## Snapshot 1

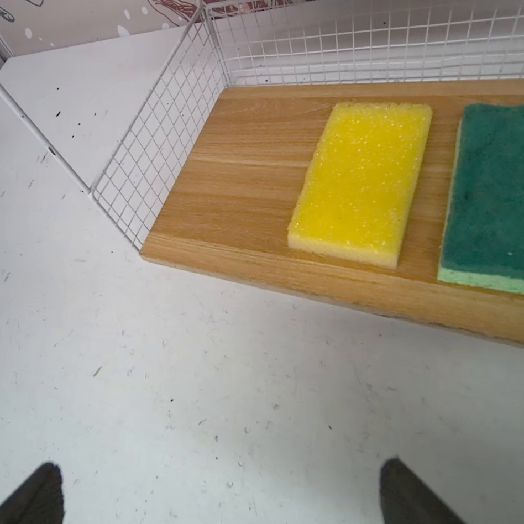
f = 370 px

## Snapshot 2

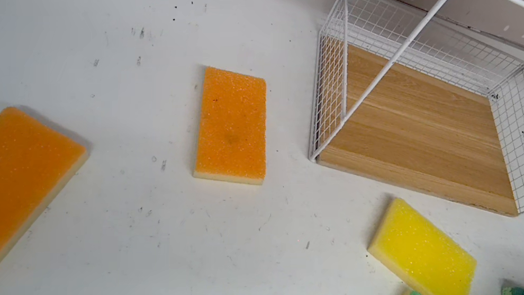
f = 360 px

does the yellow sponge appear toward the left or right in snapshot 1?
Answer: right
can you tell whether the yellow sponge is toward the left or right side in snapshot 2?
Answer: right
